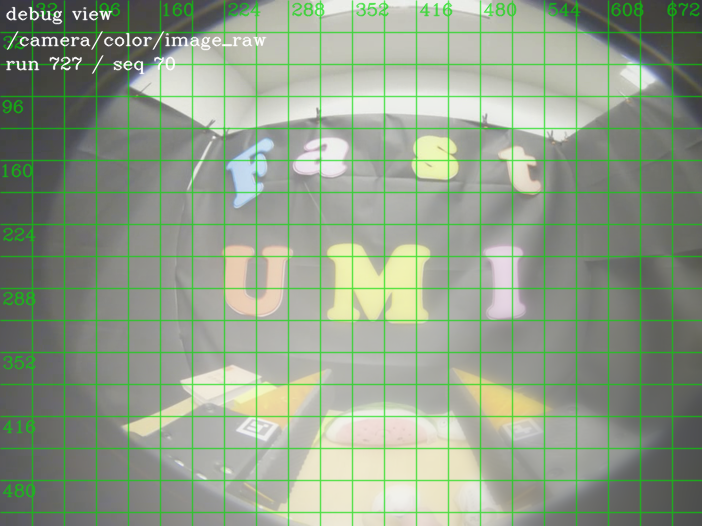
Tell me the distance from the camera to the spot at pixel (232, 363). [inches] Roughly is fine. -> Its depth is about 31 inches.
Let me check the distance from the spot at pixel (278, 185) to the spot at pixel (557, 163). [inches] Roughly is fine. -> Roughly 51 inches.
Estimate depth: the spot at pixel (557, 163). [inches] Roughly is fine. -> Roughly 27 inches from the viewpoint.
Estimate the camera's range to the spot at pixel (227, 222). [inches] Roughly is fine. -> Its depth is about 36 inches.
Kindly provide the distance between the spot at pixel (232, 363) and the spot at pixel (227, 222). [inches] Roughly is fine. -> I get 26 inches.
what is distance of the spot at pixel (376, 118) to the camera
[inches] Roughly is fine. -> Roughly 33 inches.
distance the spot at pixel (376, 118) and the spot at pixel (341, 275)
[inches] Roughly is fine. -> Straight line: 31 inches.
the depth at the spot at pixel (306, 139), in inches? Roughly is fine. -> Around 35 inches.
